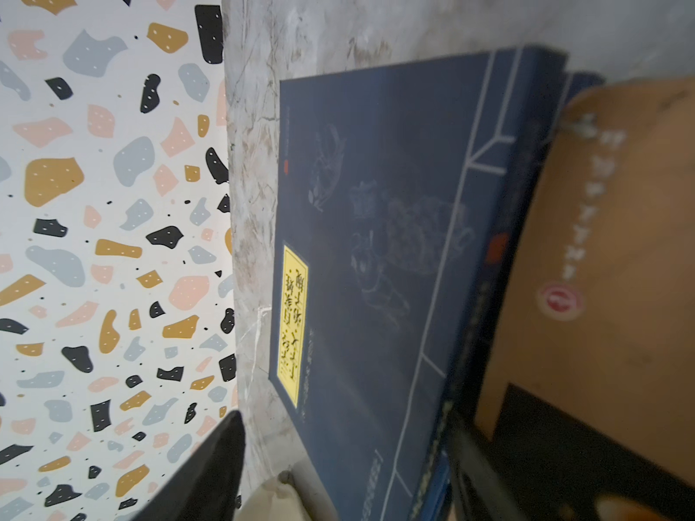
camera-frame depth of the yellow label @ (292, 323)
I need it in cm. around 16.7 cm
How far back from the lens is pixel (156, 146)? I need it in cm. around 36.6 cm
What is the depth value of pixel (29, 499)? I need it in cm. around 43.4 cm
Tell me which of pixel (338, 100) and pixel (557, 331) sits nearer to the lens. pixel (557, 331)
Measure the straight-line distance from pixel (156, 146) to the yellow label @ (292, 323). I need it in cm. around 33.5 cm
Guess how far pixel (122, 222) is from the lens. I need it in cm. around 37.6 cm
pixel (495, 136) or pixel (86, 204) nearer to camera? pixel (495, 136)
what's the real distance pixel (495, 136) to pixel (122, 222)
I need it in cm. around 45.2 cm
